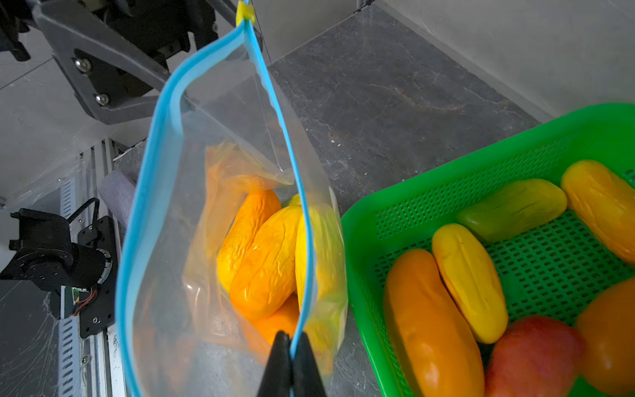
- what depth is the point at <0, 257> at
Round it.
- 0.27 m
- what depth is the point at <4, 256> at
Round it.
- 0.28 m
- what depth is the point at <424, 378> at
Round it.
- 0.25 m
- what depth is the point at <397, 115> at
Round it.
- 0.46 m
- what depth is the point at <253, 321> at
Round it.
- 0.22 m
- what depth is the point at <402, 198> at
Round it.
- 0.30 m
